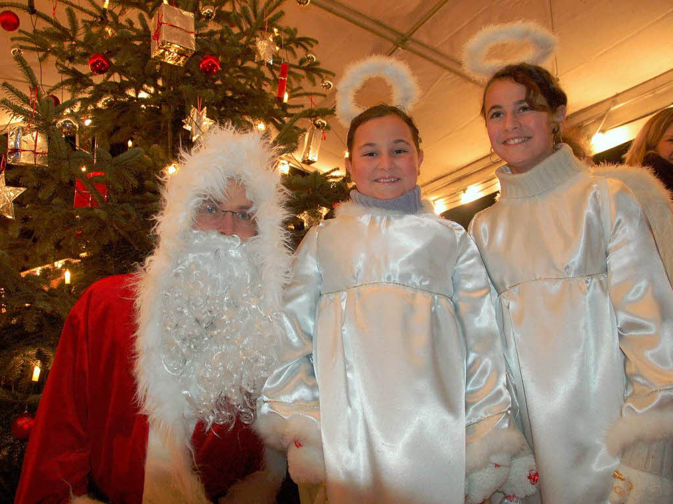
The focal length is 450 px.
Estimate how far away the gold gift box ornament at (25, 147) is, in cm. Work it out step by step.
Opposite edges: (22, 122), (22, 165)
Real span ≈ 19.5 cm
Span in pixels = 165 - 122 = 43 px
Depth = focal length × real span / span in pixels = 450 × 19.5 / 43 = 204.1 cm
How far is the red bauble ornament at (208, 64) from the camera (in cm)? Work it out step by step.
Opposite edges: (199, 64), (220, 64)
Real span ≈ 12.3 cm
Span in pixels = 220 - 199 = 21 px
Depth = focal length × real span / span in pixels = 450 × 12.3 / 21 = 263.6 cm
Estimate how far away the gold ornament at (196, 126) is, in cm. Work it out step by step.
Opposite edges: (182, 127), (206, 108)
Real span ≈ 17.1 cm
Span in pixels = √((206 - 182)² + (127 - 108)²) = 31 px
Depth = focal length × real span / span in pixels = 450 × 17.1 / 31 = 248.2 cm
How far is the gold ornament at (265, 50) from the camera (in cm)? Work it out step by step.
Opposite edges: (269, 36), (269, 64)
Real span ≈ 18.8 cm
Span in pixels = 64 - 36 = 28 px
Depth = focal length × real span / span in pixels = 450 × 18.8 / 28 = 302.1 cm
